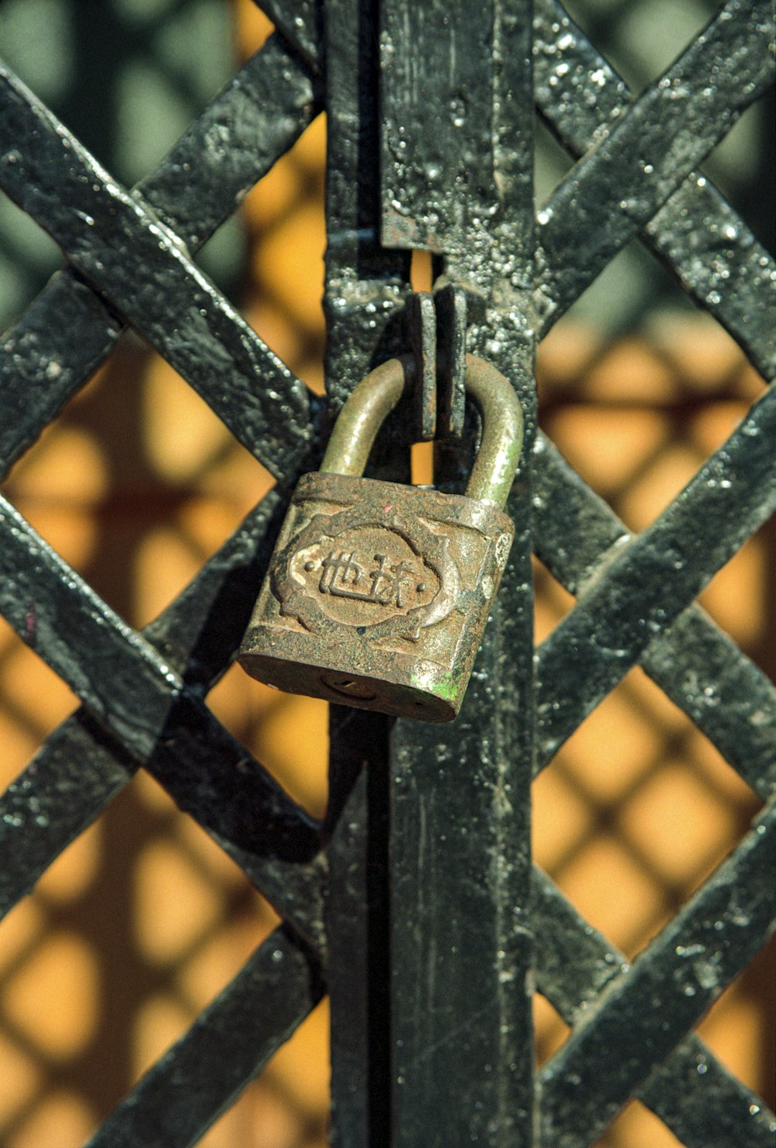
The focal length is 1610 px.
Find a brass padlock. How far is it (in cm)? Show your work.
Pixel: (387, 565)
Endpoints: (328, 700), (480, 361)
Apparent size = √((480 - 328)² + (700 - 361)²) = 372 px
True size ≈ 7.6 cm
Distance = focal length · true size / apparent size = 1610 · 7.6 / 372 = 32.9 cm
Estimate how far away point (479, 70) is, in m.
0.376
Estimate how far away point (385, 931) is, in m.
0.395
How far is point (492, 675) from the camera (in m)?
0.386
